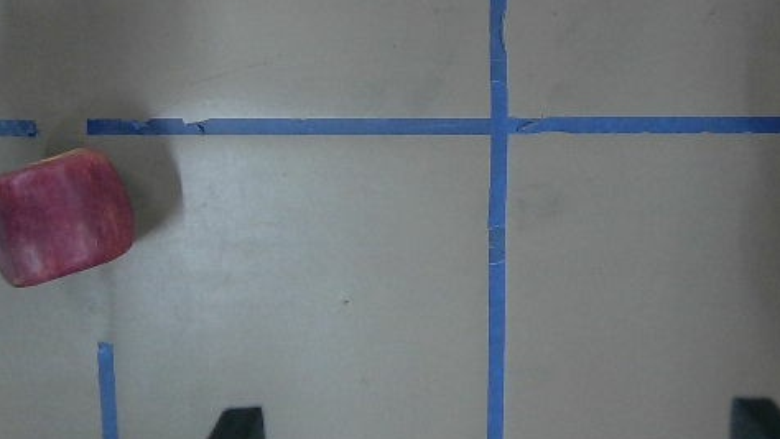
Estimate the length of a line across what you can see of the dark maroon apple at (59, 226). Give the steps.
Physical span ≈ 6.2 cm
Edges: (38, 162), (75, 272)
Span in the image = √((75 - 38)² + (272 - 162)²) = 116 px
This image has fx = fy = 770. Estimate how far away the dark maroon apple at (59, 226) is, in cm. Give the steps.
Depth = focal length · physical span / span in the image = 770 · 6.2 / 116 = 41.2 cm
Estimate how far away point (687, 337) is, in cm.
46.6
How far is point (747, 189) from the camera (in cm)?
45.2
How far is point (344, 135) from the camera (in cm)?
45.5
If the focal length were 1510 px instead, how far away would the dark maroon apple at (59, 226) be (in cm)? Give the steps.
Depth = focal length · physical span / span in the image = 1510 · 6.2 / 116 = 80.7 cm
